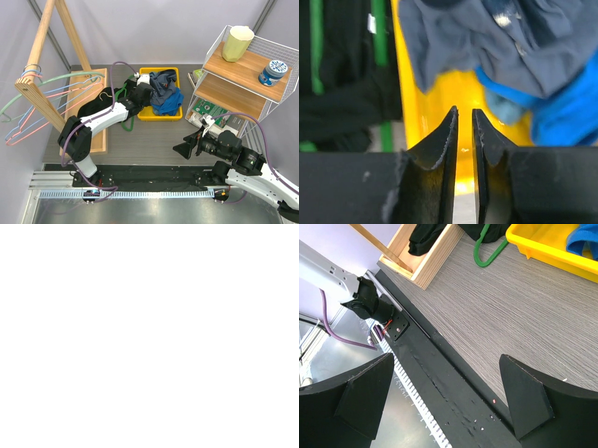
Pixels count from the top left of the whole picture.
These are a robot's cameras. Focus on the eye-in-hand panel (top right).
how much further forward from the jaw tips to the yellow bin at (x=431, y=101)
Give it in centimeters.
8.1 cm
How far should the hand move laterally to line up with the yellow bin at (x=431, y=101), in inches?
left: 1.7 in
